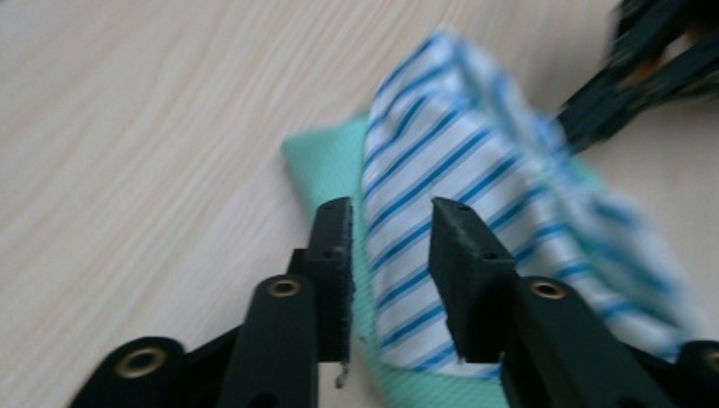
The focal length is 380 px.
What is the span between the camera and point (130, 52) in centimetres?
22.8

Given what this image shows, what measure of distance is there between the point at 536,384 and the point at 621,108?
0.161m

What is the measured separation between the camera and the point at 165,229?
17.7 cm

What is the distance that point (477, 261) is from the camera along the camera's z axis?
0.074 m

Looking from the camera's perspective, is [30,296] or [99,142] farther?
[99,142]

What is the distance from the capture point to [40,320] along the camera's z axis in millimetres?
156

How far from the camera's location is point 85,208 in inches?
7.08

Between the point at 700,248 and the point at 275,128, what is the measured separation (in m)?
0.232

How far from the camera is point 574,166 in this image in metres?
0.202

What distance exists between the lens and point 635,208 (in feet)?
0.656

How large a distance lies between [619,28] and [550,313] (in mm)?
178

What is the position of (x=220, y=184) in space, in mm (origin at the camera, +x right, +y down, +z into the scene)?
(-71, -10, 190)

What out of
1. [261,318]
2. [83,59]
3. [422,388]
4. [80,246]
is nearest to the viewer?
[261,318]

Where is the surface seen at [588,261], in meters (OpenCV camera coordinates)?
(0.111, 0.028, 0.180)

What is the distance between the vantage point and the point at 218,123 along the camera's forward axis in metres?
0.208

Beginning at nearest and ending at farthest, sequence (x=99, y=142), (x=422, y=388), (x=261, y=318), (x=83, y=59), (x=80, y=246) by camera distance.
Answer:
(x=261, y=318) → (x=422, y=388) → (x=80, y=246) → (x=99, y=142) → (x=83, y=59)

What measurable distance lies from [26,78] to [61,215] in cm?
9.9

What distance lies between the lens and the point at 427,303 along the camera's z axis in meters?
0.155

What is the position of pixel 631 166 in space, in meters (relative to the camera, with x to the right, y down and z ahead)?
(0.155, -0.021, 0.213)

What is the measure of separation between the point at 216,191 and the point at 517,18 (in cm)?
23.7

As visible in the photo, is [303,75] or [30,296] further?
[303,75]

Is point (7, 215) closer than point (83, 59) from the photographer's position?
Yes

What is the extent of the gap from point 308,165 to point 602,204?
0.146 m
